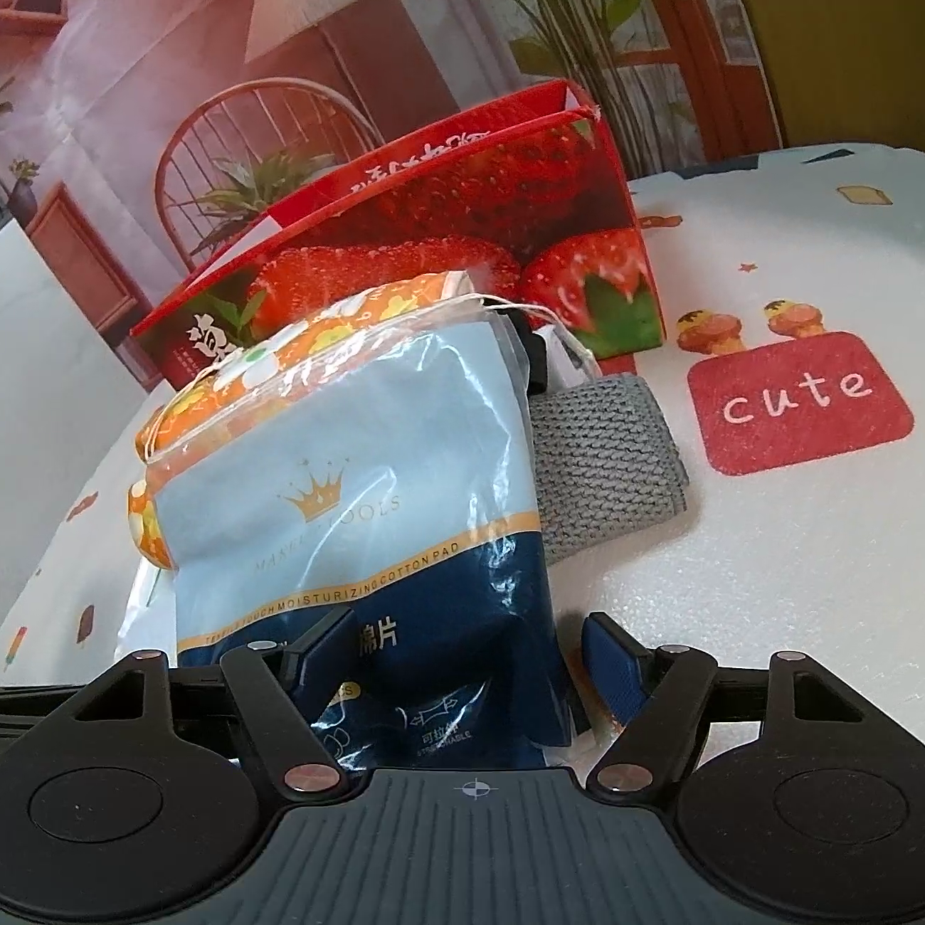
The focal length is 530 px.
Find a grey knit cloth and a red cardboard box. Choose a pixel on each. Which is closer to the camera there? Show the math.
Grey knit cloth: at (610, 473), depth ≈ 18.0 cm
Red cardboard box: at (512, 191), depth ≈ 20.9 cm
Comparison: 18.0 < 20.9
Answer: grey knit cloth
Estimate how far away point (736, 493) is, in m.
0.184
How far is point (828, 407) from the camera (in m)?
0.187
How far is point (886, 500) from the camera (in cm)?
14.8
